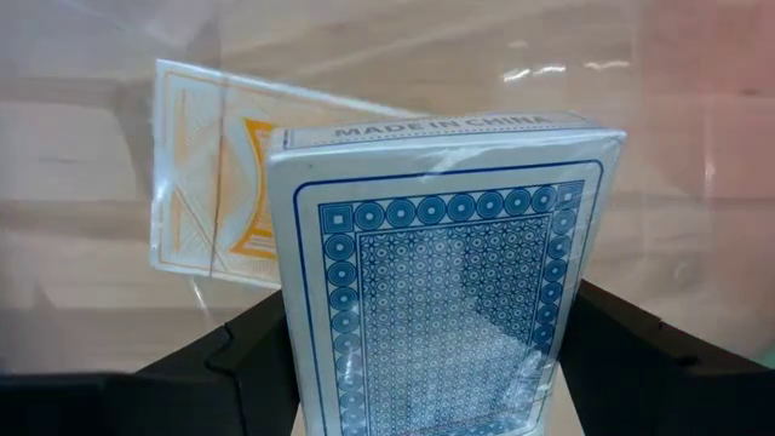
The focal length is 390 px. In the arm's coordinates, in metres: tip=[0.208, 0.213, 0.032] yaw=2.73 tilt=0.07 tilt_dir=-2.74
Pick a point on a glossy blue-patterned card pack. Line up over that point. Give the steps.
Glossy blue-patterned card pack: at (437, 210)
Going straight down, the gripper lands at: (427, 290)
Gap right in the picture ~ -0.003 m
Gap up in the picture ~ 0.032 m
Picture right, in the arm's axes = (cos(yaw), sin(yaw)) = (cos(2.73), sin(2.73)) = (-0.916, 0.400)
Picture up, in the arm's axes = (-sin(yaw), cos(yaw)) = (-0.400, -0.916)
Move = gap right * picture right + gap up * picture up = -0.003 * (-0.916, 0.400) + 0.032 * (-0.400, -0.916) = (-0.010, -0.031) m
Goal = tip + move = (0.208, 0.213) + (-0.010, -0.031) = (0.198, 0.182) m
Distance to move = sqrt((-0.010)**2 + (-0.031)**2) = 0.033 m
Lined up before the move (within 0.02 m)? 0.033 >= 0.02, so no
